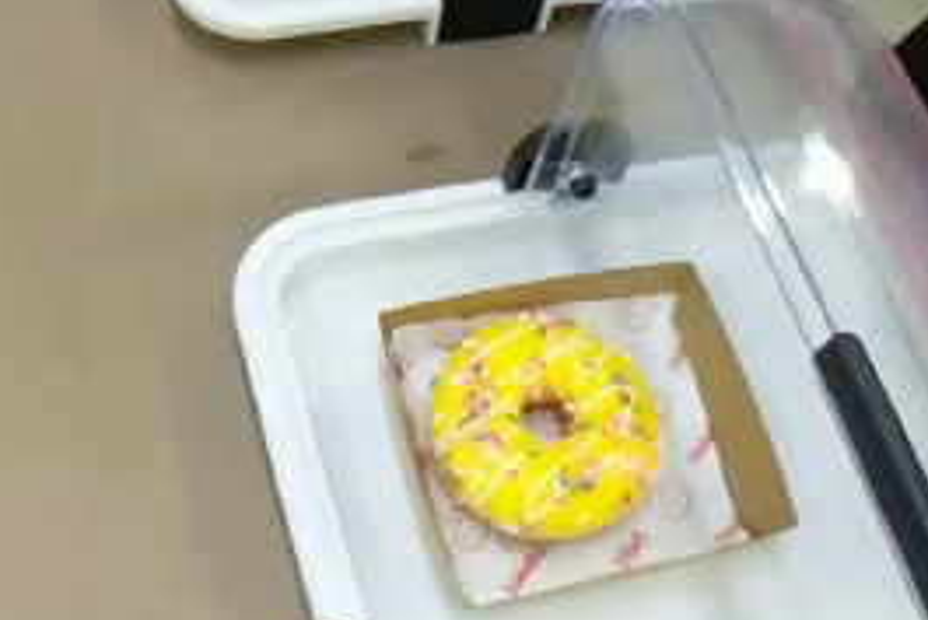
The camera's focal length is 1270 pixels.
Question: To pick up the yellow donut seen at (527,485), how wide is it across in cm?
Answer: Approx. 9.0 cm

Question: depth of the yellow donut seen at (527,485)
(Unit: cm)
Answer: Approx. 48.2 cm

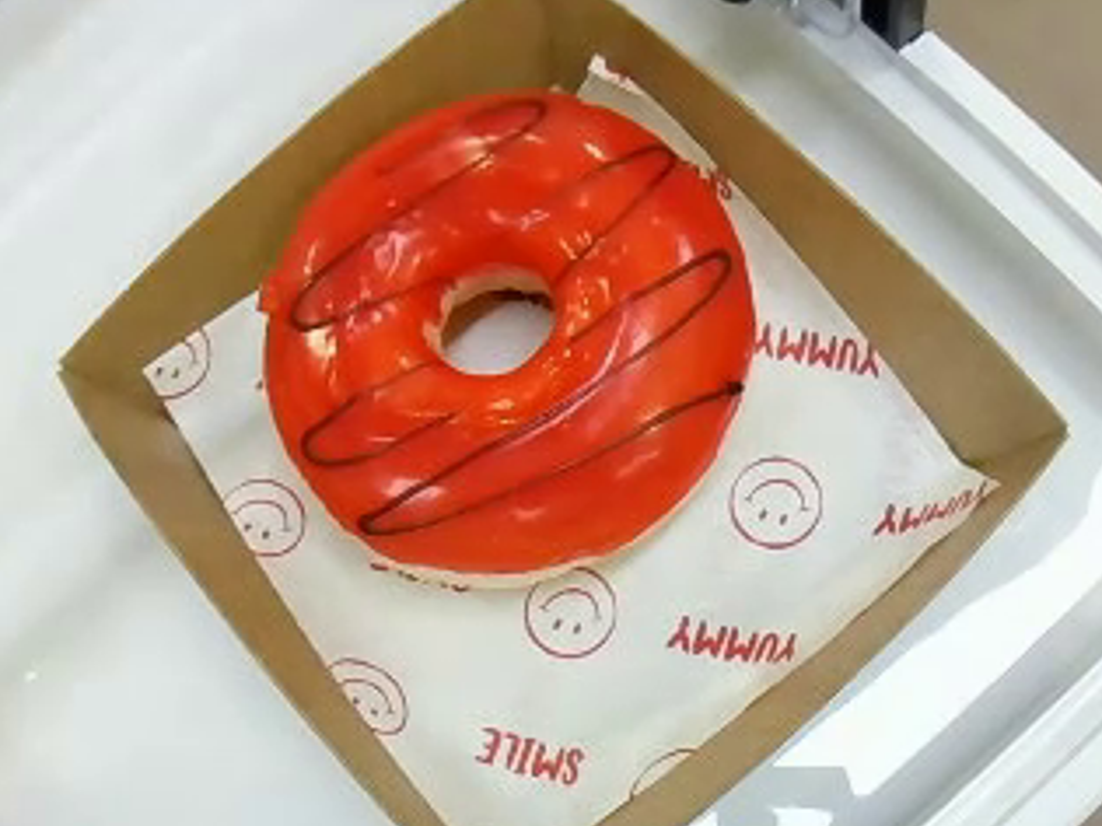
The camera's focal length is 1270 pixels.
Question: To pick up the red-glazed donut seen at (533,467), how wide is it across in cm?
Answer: Approx. 8.8 cm

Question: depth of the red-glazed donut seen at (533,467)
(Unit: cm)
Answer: Approx. 21.5 cm

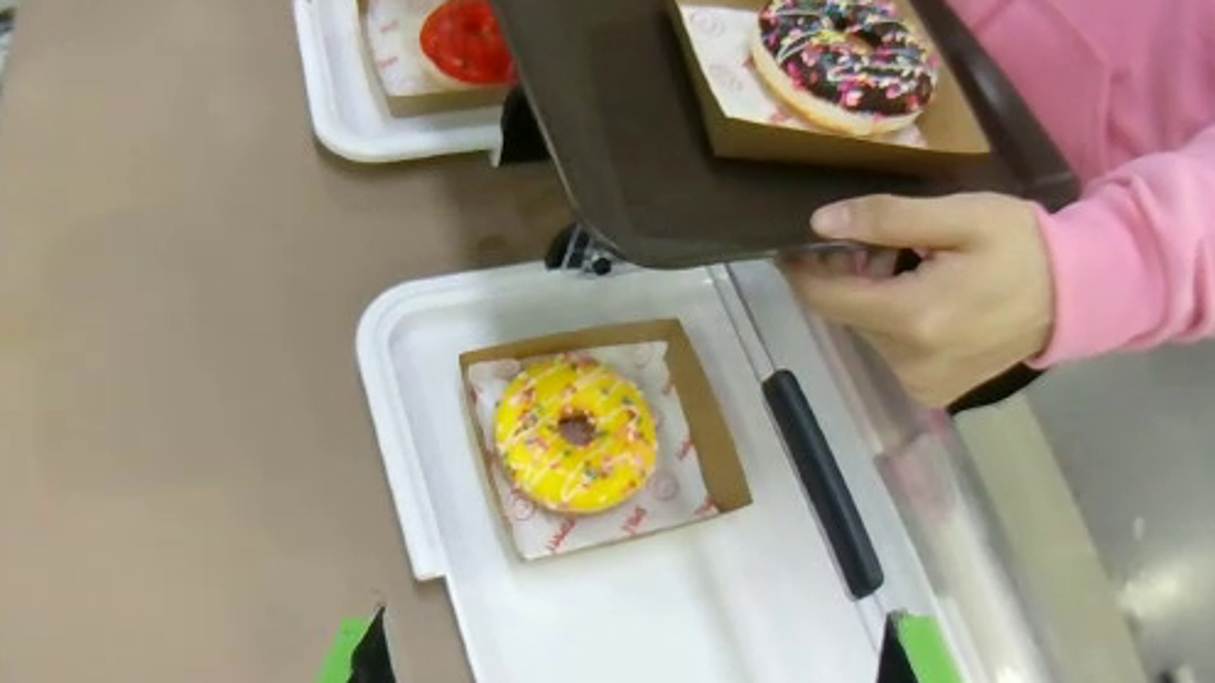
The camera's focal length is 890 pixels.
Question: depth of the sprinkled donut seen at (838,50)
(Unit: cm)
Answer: Approx. 39.1 cm

